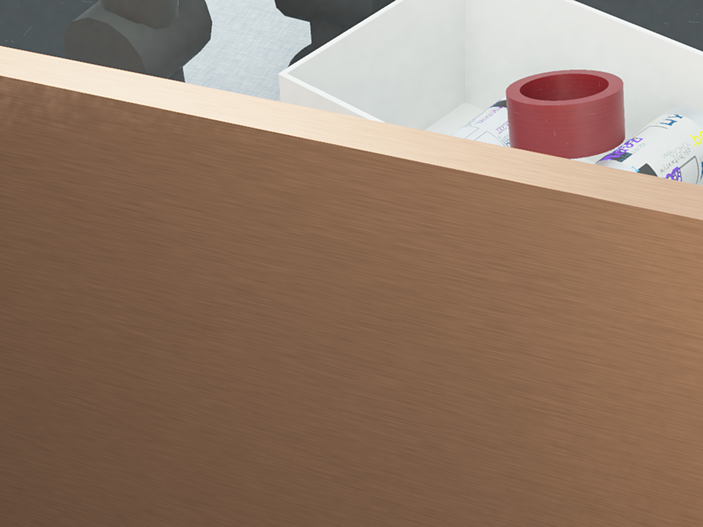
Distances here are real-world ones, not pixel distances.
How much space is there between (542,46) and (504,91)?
0.278 ft

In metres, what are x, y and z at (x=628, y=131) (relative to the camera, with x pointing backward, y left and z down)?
(-1.328, -0.264, -0.126)

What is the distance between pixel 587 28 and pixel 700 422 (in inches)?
30.50

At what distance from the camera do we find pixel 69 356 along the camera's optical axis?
0.72 metres

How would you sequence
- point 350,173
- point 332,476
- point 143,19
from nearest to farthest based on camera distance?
point 350,173 < point 332,476 < point 143,19

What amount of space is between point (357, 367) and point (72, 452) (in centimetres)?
22.1

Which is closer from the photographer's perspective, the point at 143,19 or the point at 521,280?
the point at 521,280

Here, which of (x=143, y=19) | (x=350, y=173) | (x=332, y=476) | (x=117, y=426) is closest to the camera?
(x=350, y=173)

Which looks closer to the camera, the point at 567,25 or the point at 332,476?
the point at 332,476

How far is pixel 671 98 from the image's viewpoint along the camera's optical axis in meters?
1.27

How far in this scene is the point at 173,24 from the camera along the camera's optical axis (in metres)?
1.30

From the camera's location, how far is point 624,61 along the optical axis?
1.28 m

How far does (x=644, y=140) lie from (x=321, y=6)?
0.38 m

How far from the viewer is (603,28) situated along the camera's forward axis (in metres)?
1.28

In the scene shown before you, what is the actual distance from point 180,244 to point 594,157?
2.682 feet

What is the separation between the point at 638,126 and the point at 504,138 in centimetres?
13.5

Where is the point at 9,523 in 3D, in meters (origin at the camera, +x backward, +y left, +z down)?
(-0.863, 0.212, 0.161)

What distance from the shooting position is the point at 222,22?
1617 millimetres

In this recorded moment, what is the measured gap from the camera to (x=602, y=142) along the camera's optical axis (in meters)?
1.17

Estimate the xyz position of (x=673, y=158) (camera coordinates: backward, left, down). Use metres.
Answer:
(-1.160, -0.268, -0.088)

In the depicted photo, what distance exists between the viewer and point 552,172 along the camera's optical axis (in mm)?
537

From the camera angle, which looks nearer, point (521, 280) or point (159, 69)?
point (521, 280)

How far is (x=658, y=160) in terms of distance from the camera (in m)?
1.15
